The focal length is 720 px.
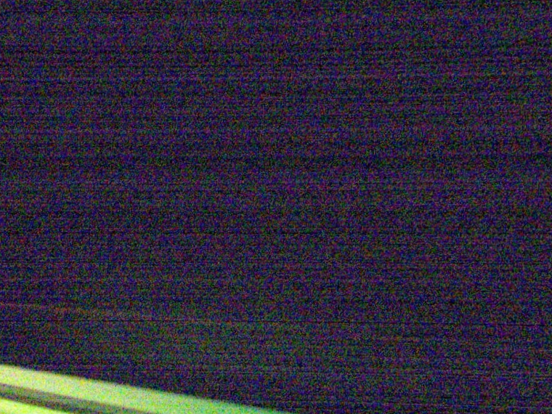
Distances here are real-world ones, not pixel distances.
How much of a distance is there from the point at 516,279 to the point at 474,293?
3694 millimetres

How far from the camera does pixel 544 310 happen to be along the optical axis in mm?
21196

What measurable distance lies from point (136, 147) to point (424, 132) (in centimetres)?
1250

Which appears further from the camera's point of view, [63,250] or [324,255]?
[63,250]

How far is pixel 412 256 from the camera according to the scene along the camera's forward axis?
87.0ft

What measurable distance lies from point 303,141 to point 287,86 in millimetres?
3518

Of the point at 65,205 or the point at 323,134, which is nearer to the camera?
the point at 323,134

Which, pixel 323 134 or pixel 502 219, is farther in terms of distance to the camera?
pixel 323 134

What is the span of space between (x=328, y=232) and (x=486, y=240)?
545 centimetres

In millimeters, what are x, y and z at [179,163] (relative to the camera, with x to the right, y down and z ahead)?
(-4321, -1881, 32354)

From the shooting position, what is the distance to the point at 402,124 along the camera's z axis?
26581 mm

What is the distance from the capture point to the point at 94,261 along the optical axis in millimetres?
33449

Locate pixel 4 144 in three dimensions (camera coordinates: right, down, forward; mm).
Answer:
(-14724, -3424, 37812)

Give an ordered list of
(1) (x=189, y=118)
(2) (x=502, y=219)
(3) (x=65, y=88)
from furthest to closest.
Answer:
(3) (x=65, y=88) > (1) (x=189, y=118) > (2) (x=502, y=219)

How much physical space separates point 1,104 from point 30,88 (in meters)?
5.78

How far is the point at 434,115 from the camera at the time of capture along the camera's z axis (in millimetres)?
28262

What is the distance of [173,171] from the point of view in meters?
35.3

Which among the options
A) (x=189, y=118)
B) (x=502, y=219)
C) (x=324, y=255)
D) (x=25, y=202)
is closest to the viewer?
(x=502, y=219)

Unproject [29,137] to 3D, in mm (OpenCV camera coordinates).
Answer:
(-13080, -3658, 37209)

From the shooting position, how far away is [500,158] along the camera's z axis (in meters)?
27.0

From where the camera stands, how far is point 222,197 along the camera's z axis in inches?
1203

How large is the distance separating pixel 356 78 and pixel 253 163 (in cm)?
540

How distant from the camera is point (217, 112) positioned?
3035 centimetres
